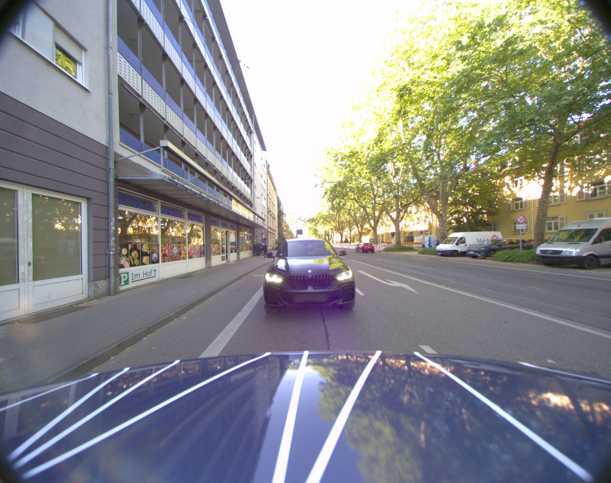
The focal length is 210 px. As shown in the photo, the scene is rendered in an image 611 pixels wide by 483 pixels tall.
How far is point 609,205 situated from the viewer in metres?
19.2

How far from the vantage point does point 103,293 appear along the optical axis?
5.47 m

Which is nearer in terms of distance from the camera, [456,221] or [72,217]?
[72,217]

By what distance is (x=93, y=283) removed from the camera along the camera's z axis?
5.22 metres

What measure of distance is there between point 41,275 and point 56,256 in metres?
0.46

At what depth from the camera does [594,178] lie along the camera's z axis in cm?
2016

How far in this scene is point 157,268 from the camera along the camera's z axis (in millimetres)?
7816

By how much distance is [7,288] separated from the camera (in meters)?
3.77

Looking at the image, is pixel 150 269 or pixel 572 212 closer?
pixel 150 269

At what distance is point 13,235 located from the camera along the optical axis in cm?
386

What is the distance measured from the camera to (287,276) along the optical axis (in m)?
4.30

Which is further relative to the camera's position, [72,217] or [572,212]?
[572,212]

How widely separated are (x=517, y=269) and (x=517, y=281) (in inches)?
216

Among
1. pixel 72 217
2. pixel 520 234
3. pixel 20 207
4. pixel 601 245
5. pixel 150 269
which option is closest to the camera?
pixel 20 207

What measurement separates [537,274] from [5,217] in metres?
17.1

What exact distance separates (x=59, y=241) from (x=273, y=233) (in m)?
40.2

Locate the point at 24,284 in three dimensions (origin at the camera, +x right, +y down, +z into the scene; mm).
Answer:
(-5251, 752, 3996)

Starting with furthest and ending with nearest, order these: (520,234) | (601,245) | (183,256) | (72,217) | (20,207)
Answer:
(520,234) > (601,245) > (183,256) > (72,217) > (20,207)

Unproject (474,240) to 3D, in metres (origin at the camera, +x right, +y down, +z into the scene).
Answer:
(15.72, -0.29, 20.08)

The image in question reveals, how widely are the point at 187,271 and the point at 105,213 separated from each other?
485cm

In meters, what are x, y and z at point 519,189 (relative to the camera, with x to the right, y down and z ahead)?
(26.72, -6.80, 26.88)

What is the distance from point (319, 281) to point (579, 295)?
7625mm

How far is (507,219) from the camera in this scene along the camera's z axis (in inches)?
1125
